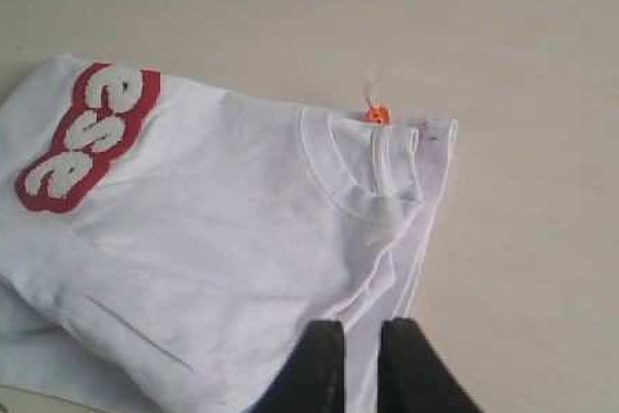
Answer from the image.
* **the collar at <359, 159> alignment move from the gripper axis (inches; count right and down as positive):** [0.2, 2.6]
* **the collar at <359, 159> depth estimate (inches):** 17.3
